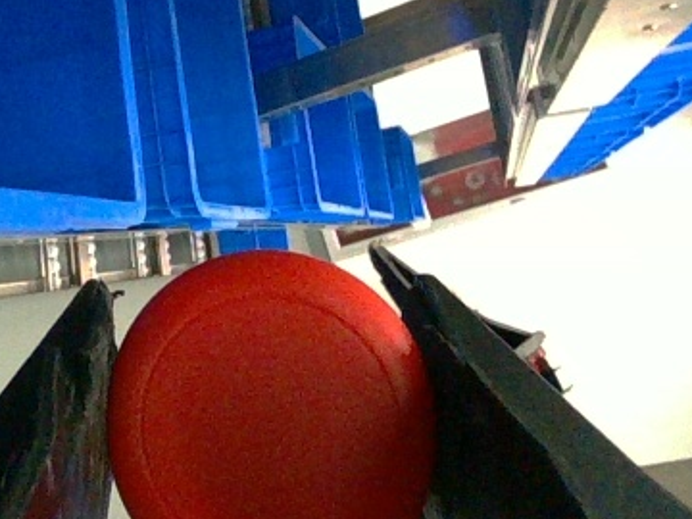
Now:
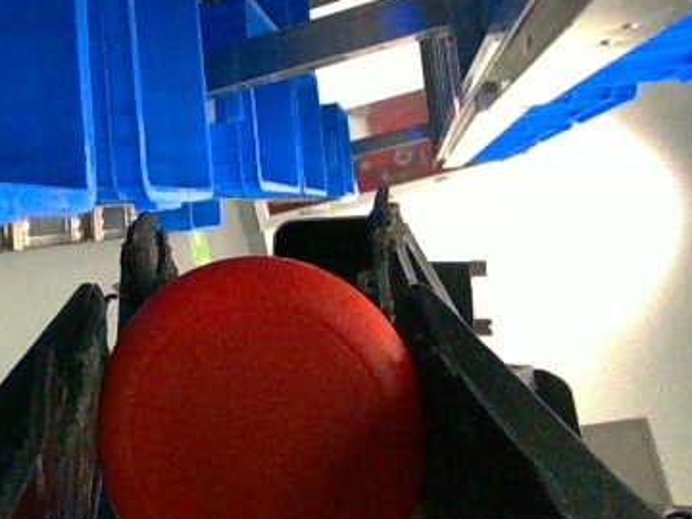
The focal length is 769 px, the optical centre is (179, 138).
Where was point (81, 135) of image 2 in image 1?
[129, 150]
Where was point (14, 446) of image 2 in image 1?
on the gripper
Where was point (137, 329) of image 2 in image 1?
on the gripper
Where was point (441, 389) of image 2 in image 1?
on the gripper
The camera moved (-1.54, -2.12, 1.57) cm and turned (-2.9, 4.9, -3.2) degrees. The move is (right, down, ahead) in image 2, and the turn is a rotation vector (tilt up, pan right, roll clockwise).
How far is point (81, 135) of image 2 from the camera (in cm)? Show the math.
In image 1: (129, 150)
Lens distortion: small
Without the rotation = (129, 150) rotated by (2.9, -4.9, 3.2) degrees = (63, 106)
Parallax in y = 106 - 135 = -29 px
Pixels from centre = 106 - 138 = -32 px
Depth = (focal length * move down - pixels from centre * move ahead) / parallax = (769 * (-2.12) - (-32) * 1.57) / (-29) = (-1630.28 - (-50.24)) / (-29) = -1580.04 / (-29) = 54.5 cm
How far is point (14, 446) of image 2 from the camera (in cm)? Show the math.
In image 1: it moves with the camera, so can't triangulate
Depth by eye ~ 7.0 cm
